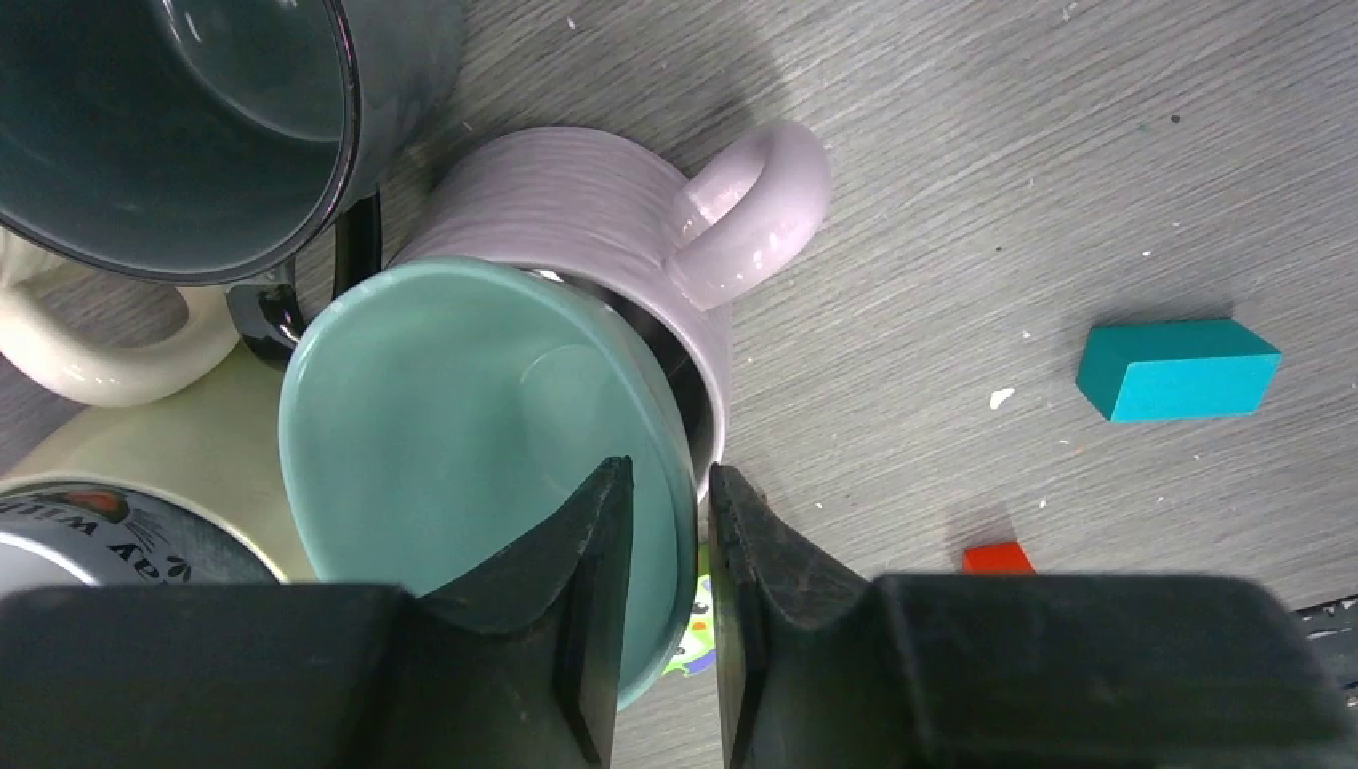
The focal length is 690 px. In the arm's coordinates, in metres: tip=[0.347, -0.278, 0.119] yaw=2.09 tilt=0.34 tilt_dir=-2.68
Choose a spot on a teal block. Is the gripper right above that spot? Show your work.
Teal block: pixel (1190, 369)
Spot straight below the gripper: (667, 471)
Gap right in the image ~ 0.172 m
Gap up in the image ~ -0.018 m, after correcting for the viewing angle (in raw pixels, the point is above the landing spot)
Image right, in the arm's axes = (cos(yaw), sin(yaw)) = (cos(2.09), sin(2.09)) = (-0.496, 0.868)
Image up, in the arm's axes = (-sin(yaw), cos(yaw)) = (-0.868, -0.496)
Move = gap right * image right + gap up * image up = 0.172 * (-0.496, 0.868) + (-0.018) * (-0.868, -0.496) = (-0.070, 0.158) m
Goal = tip + move = (0.347, -0.278) + (-0.070, 0.158) = (0.277, -0.120) m
Length of the move = sqrt((-0.070)**2 + 0.158**2) = 0.173 m
Lined up (within 0.02 m)? 0.173 >= 0.02, so no
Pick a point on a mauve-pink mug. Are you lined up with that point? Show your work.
Mauve-pink mug: pixel (562, 204)
Spot straight below the gripper: (667, 471)
Gap right in the image ~ -0.022 m
Gap up in the image ~ 0.047 m
Image right, in the arm's axes = (cos(yaw), sin(yaw)) = (cos(2.09), sin(2.09)) = (-0.496, 0.868)
Image up, in the arm's axes = (-sin(yaw), cos(yaw)) = (-0.868, -0.496)
Move = gap right * image right + gap up * image up = -0.022 * (-0.496, 0.868) + 0.047 * (-0.868, -0.496) = (-0.030, -0.042) m
Goal = tip + move = (0.347, -0.278) + (-0.030, -0.042) = (0.317, -0.320) m
Length of the move = sqrt((-0.030)**2 + (-0.042)**2) = 0.052 m
Lined up (within 0.02 m)? 0.052 >= 0.02, so no
